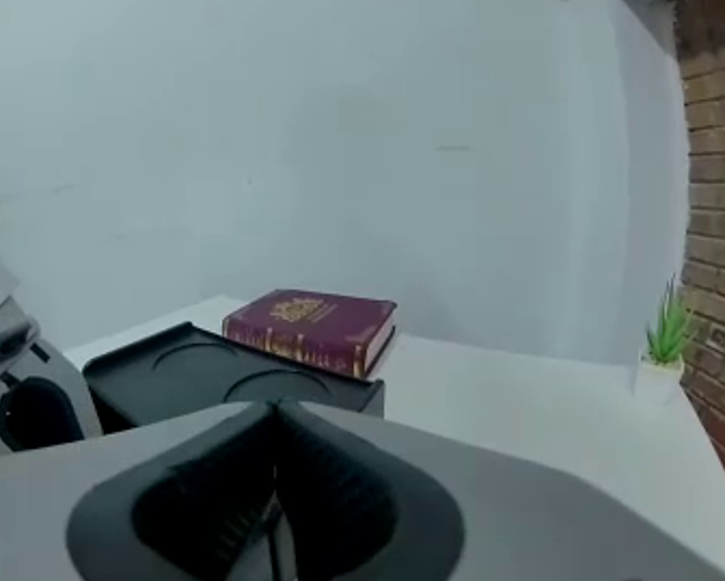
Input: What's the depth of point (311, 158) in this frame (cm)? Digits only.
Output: 77.2
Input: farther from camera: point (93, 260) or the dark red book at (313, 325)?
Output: point (93, 260)
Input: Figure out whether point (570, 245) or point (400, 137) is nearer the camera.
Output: point (400, 137)
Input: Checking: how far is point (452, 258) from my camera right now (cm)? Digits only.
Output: 88.7
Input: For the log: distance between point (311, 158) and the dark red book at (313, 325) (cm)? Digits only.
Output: 48.5
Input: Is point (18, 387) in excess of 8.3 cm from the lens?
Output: yes
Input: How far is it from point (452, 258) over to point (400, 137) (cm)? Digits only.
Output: 34.2
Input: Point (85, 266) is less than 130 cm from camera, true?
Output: yes
